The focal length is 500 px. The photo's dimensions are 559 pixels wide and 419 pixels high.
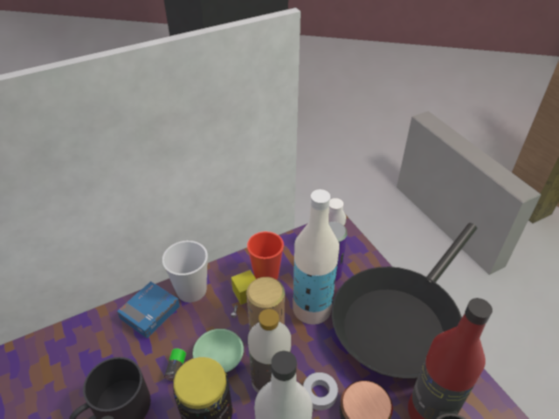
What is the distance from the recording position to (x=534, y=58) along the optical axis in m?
3.54

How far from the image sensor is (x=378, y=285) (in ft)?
3.34

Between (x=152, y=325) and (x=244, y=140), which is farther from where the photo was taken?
(x=244, y=140)

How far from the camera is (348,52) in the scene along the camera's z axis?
11.838 ft

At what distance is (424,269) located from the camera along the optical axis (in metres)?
2.19

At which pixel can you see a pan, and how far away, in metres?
(396, 313), 0.981 metres

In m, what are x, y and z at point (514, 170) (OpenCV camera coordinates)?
(1.226, -0.203, 2.632)

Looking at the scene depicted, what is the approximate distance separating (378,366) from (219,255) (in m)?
0.67

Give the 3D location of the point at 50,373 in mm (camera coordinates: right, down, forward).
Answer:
(-409, 292, 897)

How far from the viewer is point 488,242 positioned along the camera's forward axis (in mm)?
2097

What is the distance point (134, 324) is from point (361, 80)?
2.74 m

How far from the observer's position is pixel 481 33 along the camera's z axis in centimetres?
355.2

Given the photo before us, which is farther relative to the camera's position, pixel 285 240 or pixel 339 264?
pixel 285 240

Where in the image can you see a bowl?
(220,347)

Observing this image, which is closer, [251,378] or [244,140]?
[251,378]

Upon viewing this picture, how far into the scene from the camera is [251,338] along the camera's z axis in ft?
2.58

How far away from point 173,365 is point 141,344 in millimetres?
96

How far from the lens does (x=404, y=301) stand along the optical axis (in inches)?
39.42

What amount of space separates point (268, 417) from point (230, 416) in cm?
21.1
